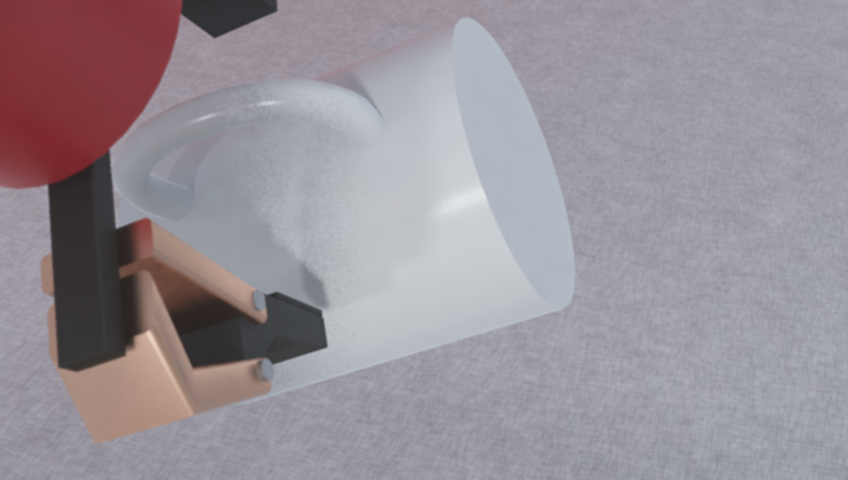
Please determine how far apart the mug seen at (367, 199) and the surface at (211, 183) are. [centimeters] 4.7 cm.
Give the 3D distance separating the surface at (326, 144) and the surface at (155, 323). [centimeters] 9.8 cm.
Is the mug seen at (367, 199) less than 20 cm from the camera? No.
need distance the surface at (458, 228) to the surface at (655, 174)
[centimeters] 191.5 cm.
